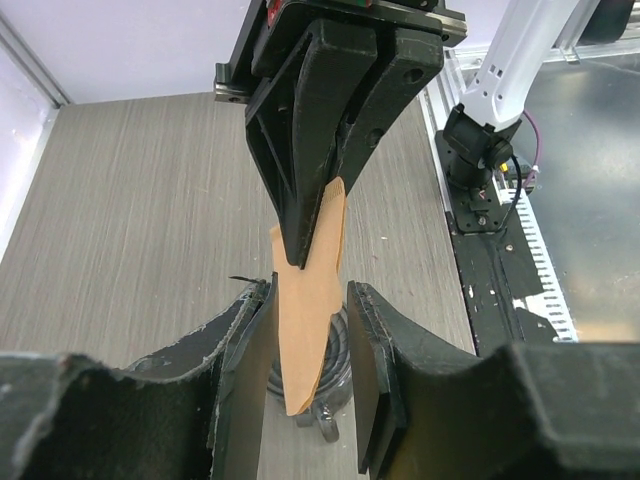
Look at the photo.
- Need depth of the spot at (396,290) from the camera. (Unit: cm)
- Approximately 54.7 centimeters.
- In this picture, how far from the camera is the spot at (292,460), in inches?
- Approximately 17.9 inches.
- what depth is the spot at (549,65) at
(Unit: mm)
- Approximately 734 millimeters.
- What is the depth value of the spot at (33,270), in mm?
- Approximately 606 millimeters.
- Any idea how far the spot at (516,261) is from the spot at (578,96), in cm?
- Approximately 36.8 centimeters.
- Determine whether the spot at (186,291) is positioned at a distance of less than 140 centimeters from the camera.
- Yes.
